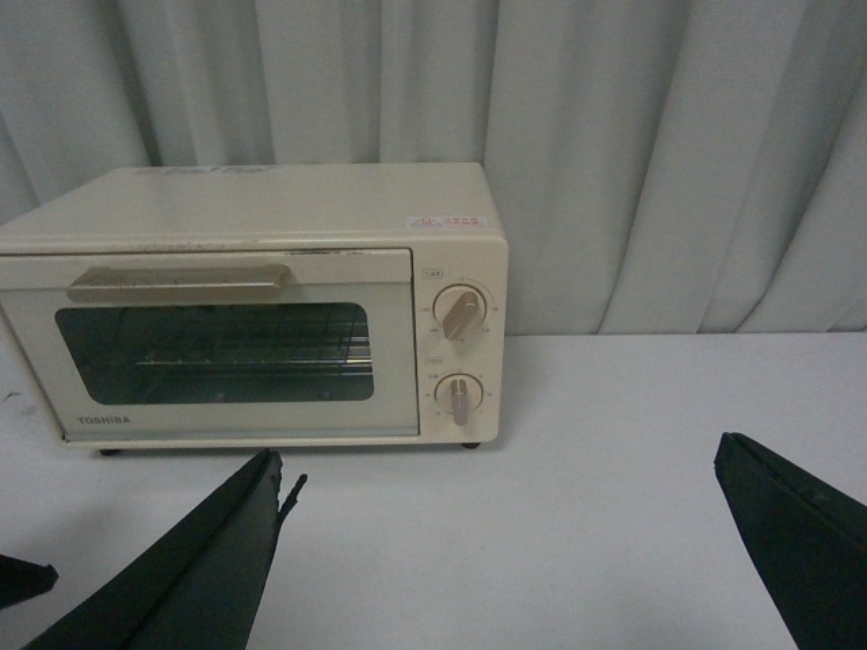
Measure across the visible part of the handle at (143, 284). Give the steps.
Real span ≈ 13.6 cm
Endpoints: (69, 286), (280, 283)
Span in pixels = sqrt((280 - 69)^2 + (286 - 283)^2) = 211 px
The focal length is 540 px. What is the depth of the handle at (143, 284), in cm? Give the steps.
Depth = focal length * real span / span in pixels = 540 * 13.6 / 211 = 34.8 cm
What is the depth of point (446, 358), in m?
0.394
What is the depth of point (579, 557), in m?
0.365
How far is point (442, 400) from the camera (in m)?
0.416
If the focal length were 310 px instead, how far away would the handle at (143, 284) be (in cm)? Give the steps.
Depth = focal length * real span / span in pixels = 310 * 13.6 / 211 = 20.0 cm
